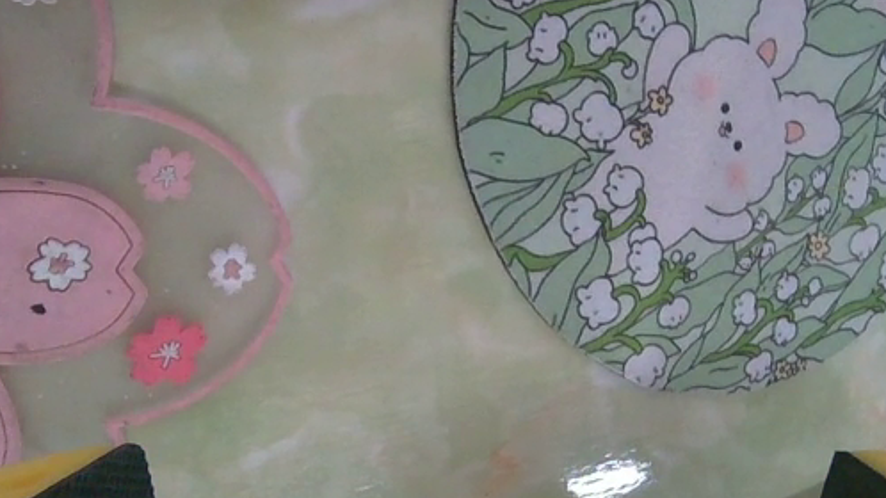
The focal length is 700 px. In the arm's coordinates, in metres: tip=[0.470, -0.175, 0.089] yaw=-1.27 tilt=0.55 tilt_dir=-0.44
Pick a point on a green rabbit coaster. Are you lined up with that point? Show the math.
Green rabbit coaster: at (707, 98)
Spot straight below the gripper: (368, 317)
Error right in the image ~ 0.091 m
Error up in the image ~ 0.051 m
Image right, in the arm's axes = (cos(yaw), sin(yaw)) = (cos(-1.27), sin(-1.27)) = (0.296, -0.955)
Image up, in the arm's axes = (-sin(yaw), cos(yaw)) = (0.955, 0.296)
Move = error right * image right + error up * image up = 0.091 * (0.296, -0.955) + 0.051 * (0.955, 0.296) = (0.076, -0.072) m
Target = tip + move = (0.470, -0.175) + (0.076, -0.072) = (0.546, -0.247) m
Length of the move = sqrt(0.076**2 + (-0.072)**2) = 0.105 m
Lined up (within 0.02 m)? 0.105 >= 0.02, so no
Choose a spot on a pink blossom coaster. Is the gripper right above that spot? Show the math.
Pink blossom coaster: at (13, 240)
Spot straight below the gripper: (368, 317)
Error right in the image ~ -0.068 m
Error up in the image ~ 0.021 m
Image right, in the arm's axes = (cos(yaw), sin(yaw)) = (cos(-1.27), sin(-1.27)) = (0.296, -0.955)
Image up, in the arm's axes = (-sin(yaw), cos(yaw)) = (0.955, 0.296)
Move = error right * image right + error up * image up = -0.068 * (0.296, -0.955) + 0.021 * (0.955, 0.296) = (0.000, 0.071) m
Target = tip + move = (0.470, -0.175) + (0.000, 0.071) = (0.470, -0.104) m
Length of the move = sqrt(0.000**2 + 0.071**2) = 0.071 m
Lined up (within 0.02 m)? 0.071 >= 0.02, so no
